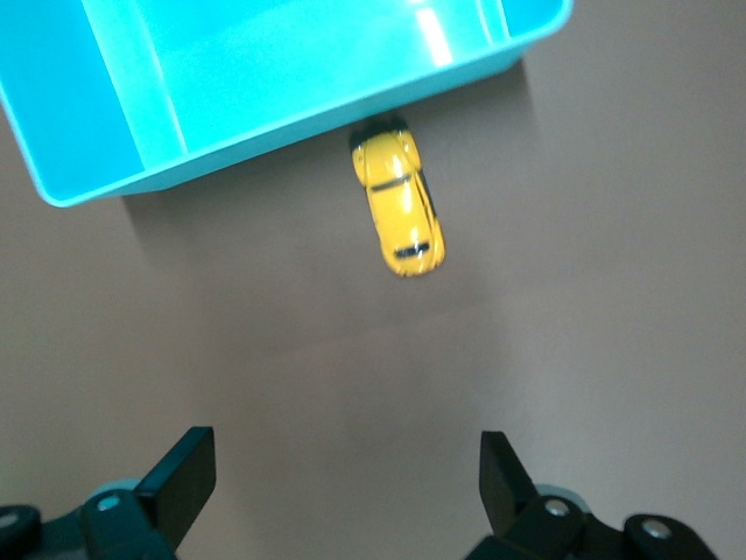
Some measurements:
Is the turquoise plastic bin @ 131,96 closer to the image's right edge than to its left edge? No
Suppose the picture is rotated 270 degrees clockwise. Is the turquoise plastic bin @ 131,96 then in the bottom or top half? Bottom
